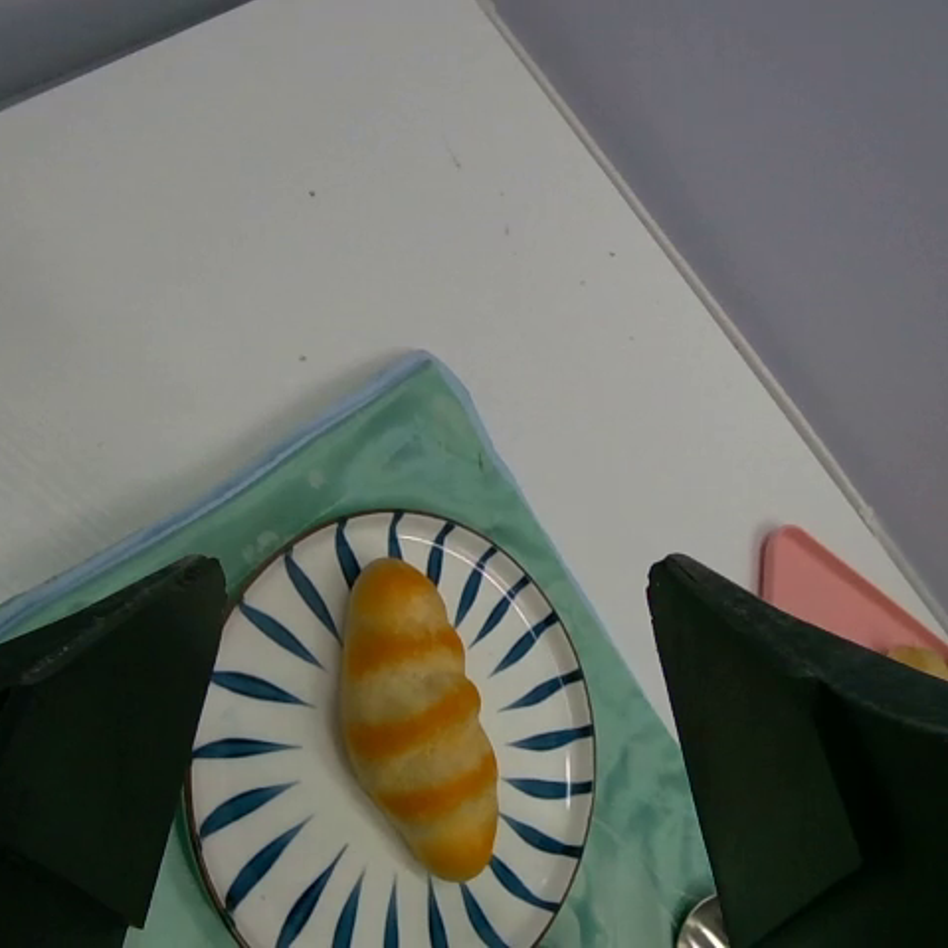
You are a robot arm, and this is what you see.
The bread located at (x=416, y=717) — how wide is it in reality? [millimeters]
57 mm
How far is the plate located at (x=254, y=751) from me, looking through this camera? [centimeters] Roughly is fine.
29 cm
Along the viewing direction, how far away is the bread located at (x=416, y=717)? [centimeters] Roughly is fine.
29 cm
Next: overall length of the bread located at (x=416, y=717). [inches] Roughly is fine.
5 in
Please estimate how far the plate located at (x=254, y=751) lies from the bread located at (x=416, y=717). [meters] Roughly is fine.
0.06 m
